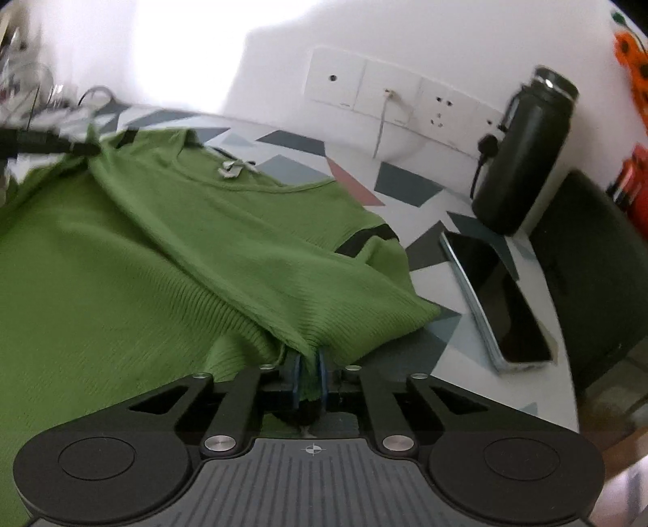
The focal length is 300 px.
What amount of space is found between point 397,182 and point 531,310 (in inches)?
9.68

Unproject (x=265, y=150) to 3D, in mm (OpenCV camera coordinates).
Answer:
(-62, -184, 393)

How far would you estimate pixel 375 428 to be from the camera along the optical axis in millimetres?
61

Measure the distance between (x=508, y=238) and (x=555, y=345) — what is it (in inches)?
7.37

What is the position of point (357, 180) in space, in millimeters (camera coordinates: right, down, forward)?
(61, -131, 372)

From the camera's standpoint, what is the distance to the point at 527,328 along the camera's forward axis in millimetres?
221

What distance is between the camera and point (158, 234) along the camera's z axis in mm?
193

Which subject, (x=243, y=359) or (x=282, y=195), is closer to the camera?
(x=243, y=359)

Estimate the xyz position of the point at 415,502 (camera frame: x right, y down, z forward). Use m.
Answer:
(0.018, 0.037, 0.039)

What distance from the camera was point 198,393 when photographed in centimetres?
7.6

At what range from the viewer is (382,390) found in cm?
8.0

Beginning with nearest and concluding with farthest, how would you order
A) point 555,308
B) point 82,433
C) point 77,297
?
point 82,433 < point 77,297 < point 555,308

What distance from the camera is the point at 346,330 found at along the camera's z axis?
151mm

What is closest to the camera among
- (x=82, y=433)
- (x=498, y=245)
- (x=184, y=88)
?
(x=82, y=433)

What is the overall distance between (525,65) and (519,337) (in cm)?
39.0

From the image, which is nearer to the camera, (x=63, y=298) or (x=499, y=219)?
(x=63, y=298)

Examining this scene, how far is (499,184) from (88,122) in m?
0.746

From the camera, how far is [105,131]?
1.285ft

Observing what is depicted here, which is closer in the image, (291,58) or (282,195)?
(282,195)

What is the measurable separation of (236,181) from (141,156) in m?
0.142

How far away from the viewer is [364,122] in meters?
0.423

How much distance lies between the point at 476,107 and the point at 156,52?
59.8 cm

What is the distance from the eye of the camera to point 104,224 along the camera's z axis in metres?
0.208
